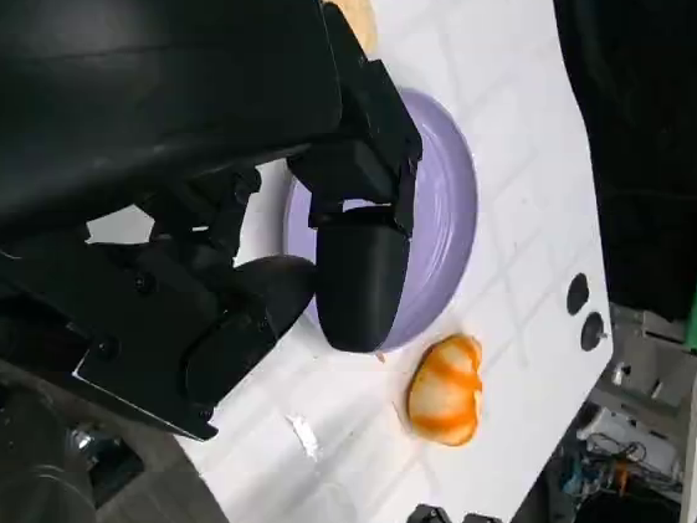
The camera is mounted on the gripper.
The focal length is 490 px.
> what's the real distance the surface at (x=624, y=432) to the surface at (x=456, y=66)
A) 0.972 m
B) 1.936 m
C) 3.856 m
B) 1.936 m
> Find the depth of the surface at (x=534, y=77).
A) 0.504 m
B) 0.783 m
A) 0.504 m
> the camera and the surface at (x=592, y=374) less than 1 m apart?
A) Yes
B) No
A) Yes
